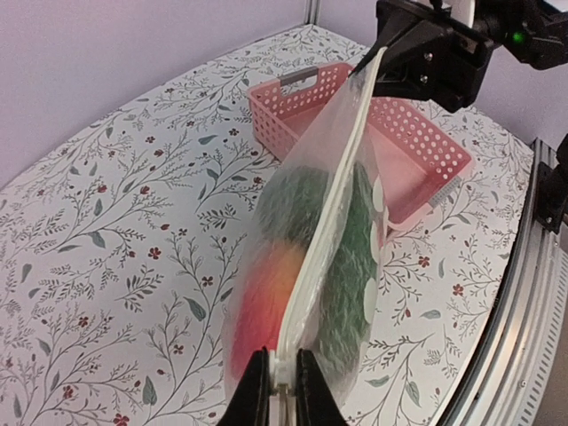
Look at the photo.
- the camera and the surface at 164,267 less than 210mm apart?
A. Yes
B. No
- B.
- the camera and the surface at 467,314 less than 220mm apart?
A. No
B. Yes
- A.
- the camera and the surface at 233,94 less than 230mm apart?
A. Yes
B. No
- B.
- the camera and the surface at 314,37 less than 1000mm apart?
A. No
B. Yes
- B.
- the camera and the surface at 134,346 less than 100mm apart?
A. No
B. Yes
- A.
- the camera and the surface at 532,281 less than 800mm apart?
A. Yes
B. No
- A.
